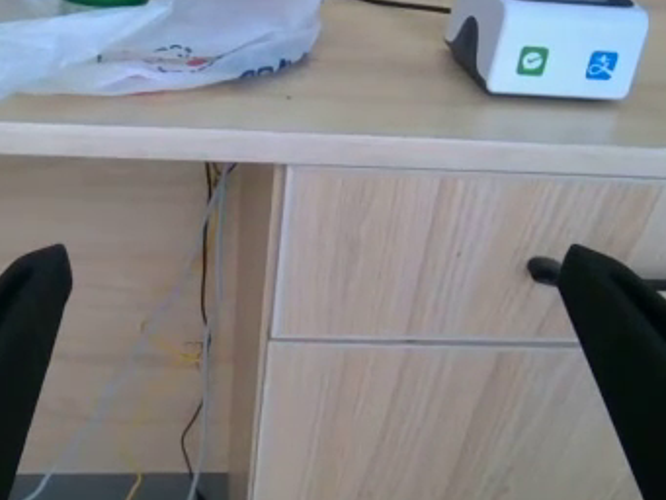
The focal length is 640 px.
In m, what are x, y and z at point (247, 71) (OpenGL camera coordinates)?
(-0.055, 0.111, -0.402)

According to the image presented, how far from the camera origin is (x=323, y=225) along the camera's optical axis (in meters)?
0.392

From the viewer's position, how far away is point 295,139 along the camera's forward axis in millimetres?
356

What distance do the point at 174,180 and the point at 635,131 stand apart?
0.603m

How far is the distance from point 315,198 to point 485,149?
0.101 m

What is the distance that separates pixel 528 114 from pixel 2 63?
0.990ft

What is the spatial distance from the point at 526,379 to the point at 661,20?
36.1 centimetres

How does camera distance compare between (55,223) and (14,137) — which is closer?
(14,137)

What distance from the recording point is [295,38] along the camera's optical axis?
1.422 feet

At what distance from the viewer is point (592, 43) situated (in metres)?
0.422

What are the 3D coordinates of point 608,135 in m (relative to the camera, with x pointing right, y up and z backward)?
(0.163, 0.067, -0.401)

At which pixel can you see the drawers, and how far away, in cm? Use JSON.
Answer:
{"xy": [432, 262], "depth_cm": 42.3}

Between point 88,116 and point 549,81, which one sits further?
point 549,81

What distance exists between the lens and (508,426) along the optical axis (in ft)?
1.782

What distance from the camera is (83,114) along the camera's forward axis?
1.129 ft

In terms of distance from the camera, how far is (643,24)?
422mm

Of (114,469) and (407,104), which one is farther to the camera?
(114,469)

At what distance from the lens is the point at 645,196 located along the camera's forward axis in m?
0.412
